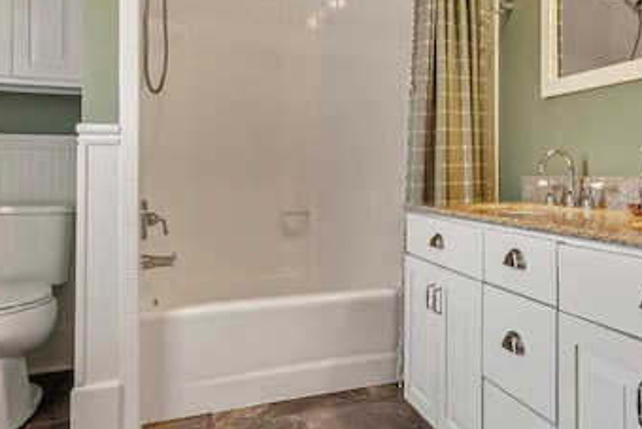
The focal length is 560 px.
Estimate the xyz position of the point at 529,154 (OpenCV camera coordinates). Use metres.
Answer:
(0.86, -0.25, 2.18)

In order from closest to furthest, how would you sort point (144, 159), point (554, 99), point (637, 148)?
point (637, 148) < point (554, 99) < point (144, 159)

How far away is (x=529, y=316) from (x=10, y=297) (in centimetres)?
185

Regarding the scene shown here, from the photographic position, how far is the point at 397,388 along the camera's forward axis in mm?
2461

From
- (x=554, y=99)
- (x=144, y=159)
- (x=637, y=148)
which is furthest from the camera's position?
(x=144, y=159)

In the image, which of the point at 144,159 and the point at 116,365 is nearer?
the point at 116,365

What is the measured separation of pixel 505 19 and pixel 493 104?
38 cm

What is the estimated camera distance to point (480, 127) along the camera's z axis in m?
2.33

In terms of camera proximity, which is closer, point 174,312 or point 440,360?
point 440,360

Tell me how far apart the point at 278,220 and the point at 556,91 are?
5.65 ft

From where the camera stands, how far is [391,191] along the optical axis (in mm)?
3277

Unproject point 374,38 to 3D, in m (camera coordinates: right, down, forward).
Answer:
(0.32, -1.02, 3.16)

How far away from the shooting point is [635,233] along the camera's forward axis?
0.97 m

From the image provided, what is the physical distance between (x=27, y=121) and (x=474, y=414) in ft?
7.79

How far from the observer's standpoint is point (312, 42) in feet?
10.2

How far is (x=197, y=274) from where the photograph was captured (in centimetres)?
310

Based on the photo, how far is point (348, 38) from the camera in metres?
3.14

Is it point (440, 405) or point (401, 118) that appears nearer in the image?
point (440, 405)

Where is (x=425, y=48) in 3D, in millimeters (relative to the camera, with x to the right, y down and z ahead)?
(441, -696, 2258)

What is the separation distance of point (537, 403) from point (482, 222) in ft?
1.58

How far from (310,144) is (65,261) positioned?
4.21ft

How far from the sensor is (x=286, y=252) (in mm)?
3221

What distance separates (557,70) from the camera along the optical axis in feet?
6.44
